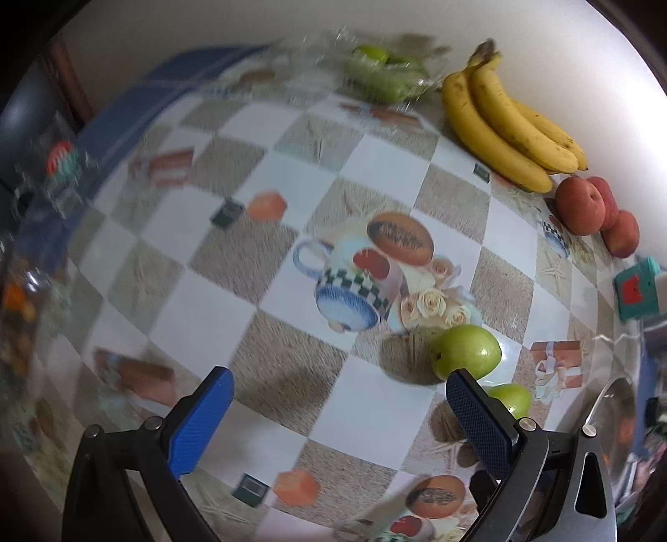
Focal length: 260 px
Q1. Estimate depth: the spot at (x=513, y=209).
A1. ~204 mm.

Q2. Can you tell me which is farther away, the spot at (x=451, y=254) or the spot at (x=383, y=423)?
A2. The spot at (x=451, y=254).

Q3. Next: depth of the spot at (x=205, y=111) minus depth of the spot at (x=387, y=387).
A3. ~49 mm.

